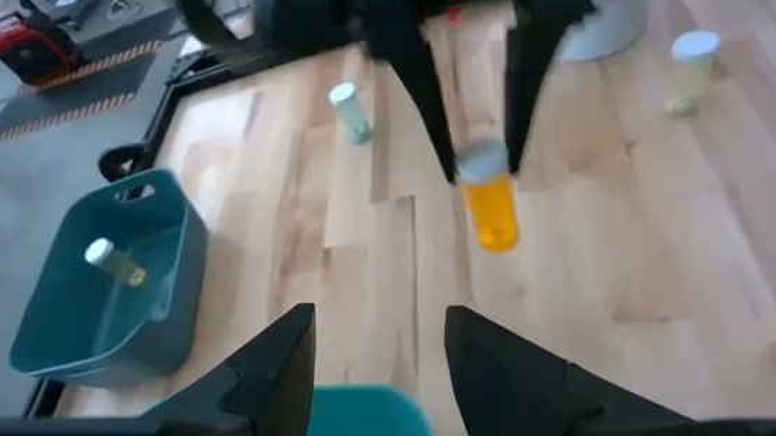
| the small orange-tinted medicine bottle from gripper fingertips | 149 mm |
